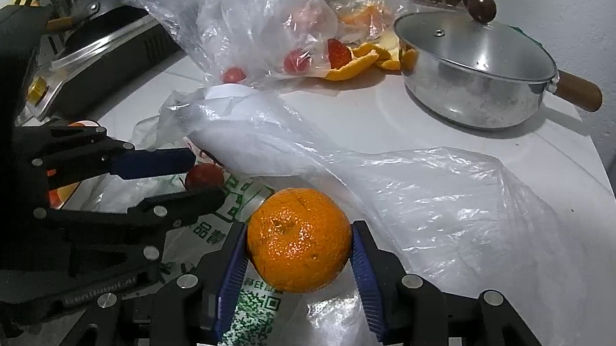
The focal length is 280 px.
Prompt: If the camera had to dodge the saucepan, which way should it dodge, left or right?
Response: left

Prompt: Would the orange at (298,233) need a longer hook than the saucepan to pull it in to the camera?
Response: no

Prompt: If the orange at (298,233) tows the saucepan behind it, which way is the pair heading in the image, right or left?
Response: left

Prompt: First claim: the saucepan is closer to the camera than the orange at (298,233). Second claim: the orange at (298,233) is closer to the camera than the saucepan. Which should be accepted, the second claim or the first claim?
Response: the second claim

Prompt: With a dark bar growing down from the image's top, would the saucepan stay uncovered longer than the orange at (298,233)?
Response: no

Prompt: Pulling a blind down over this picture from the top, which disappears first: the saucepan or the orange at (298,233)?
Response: the saucepan

